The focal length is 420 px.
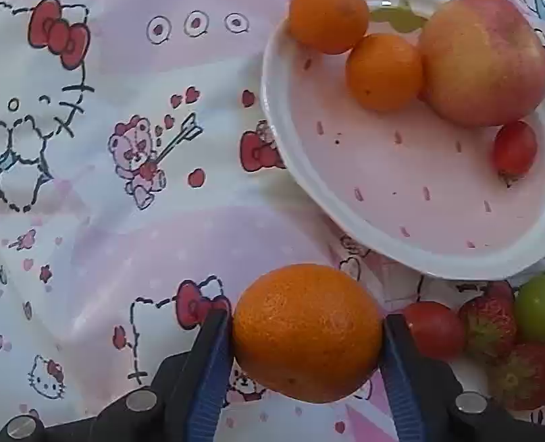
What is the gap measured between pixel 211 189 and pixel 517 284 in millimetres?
169

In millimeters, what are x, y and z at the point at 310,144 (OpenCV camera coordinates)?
(19, -39, 208)

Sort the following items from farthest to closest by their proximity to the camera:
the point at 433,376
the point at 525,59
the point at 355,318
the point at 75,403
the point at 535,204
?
the point at 535,204, the point at 525,59, the point at 75,403, the point at 355,318, the point at 433,376

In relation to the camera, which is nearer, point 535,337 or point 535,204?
point 535,337

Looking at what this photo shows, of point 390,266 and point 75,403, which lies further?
point 390,266

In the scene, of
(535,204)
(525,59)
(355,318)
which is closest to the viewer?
(355,318)

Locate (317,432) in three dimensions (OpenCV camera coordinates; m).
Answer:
(0.018, 0.089, 0.159)

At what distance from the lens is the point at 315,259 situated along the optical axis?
7.22 inches

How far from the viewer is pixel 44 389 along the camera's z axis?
146 mm

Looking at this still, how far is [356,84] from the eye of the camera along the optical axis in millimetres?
210

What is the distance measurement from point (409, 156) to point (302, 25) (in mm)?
93

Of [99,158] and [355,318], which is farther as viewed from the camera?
[99,158]

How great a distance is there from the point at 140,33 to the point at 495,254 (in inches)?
8.88

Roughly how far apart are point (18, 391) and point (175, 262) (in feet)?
0.299

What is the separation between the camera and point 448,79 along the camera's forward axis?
19.7 centimetres

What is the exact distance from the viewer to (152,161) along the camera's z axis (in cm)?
20.1

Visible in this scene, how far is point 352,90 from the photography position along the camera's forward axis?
218 mm

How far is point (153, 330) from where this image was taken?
0.154 m

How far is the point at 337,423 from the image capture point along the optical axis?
162 millimetres

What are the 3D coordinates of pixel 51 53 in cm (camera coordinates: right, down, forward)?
(-12.4, -9.1, 19.4)

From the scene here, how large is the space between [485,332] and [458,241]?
2.08 inches

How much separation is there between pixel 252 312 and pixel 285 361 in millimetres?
16

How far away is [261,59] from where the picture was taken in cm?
21.4
